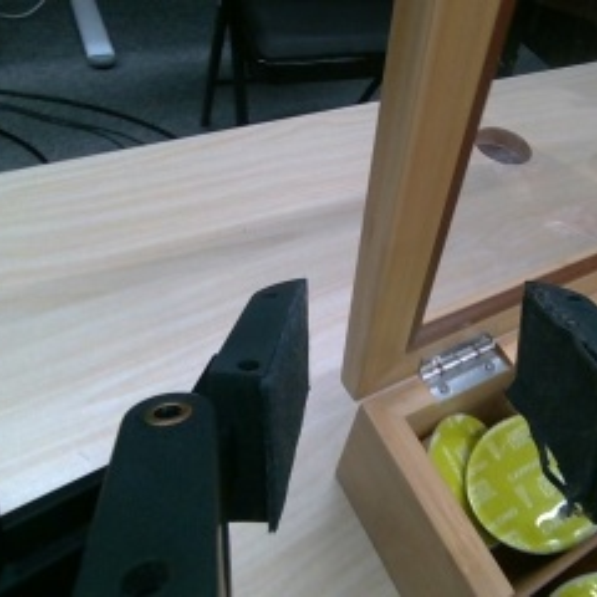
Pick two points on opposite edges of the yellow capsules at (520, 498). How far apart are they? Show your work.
True size ≈ 4.8 cm
Edges: (480, 440), (556, 551)
Size in pixels = √((556 − 480)² + (551 − 440)²) = 135 px
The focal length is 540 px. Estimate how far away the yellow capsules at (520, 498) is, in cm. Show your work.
Depth = focal length × true size / size in pixels = 540 × 4.8 / 135 = 19.2 cm
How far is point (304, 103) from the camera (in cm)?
152.2
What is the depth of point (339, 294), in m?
0.323
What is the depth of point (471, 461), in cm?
21.6
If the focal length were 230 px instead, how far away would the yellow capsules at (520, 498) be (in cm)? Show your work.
Depth = focal length × true size / size in pixels = 230 × 4.8 / 135 = 8.2 cm
